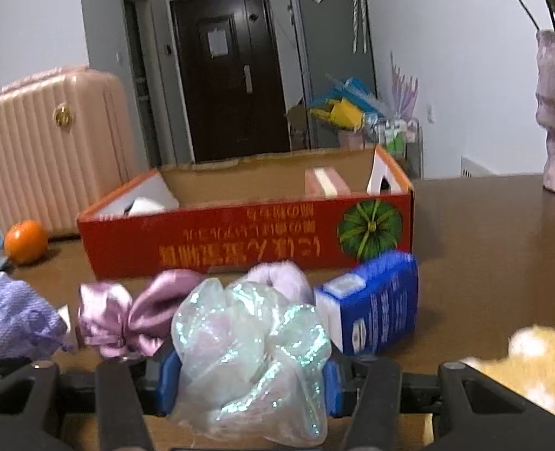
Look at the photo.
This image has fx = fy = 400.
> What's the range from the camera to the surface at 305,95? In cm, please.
303.4 cm
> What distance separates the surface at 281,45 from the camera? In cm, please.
446.0 cm
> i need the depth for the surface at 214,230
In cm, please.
36.5 cm
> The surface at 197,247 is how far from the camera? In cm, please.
37.4 cm
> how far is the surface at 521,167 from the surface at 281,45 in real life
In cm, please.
400.6 cm
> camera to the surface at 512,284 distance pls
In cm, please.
30.4 cm
